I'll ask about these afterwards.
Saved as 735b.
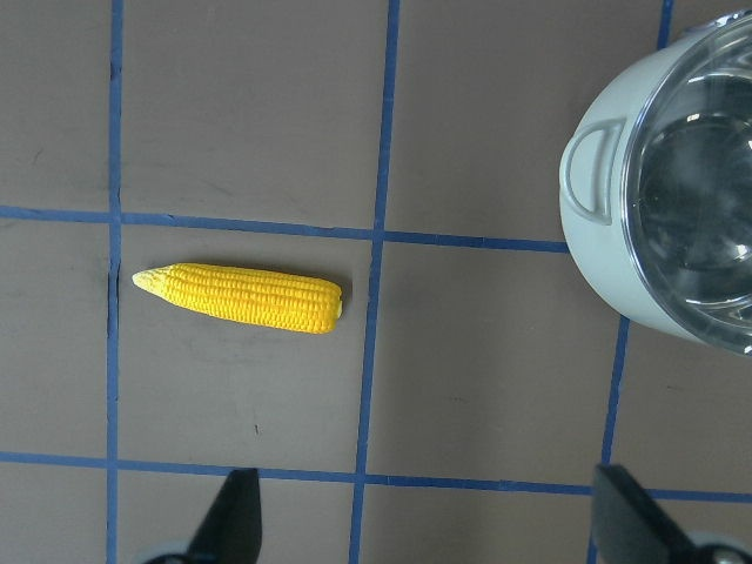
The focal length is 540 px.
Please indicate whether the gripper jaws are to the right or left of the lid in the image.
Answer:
Left.
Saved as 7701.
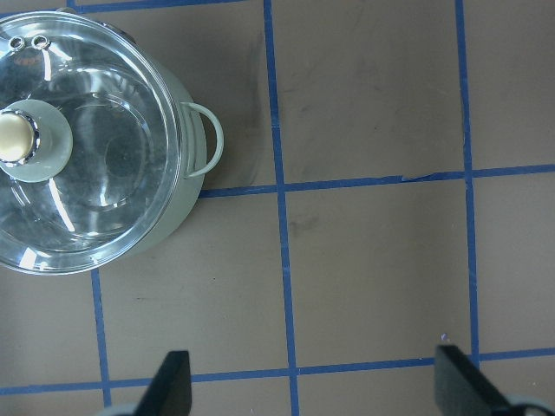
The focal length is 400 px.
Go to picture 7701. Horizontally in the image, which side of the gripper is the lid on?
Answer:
Left.
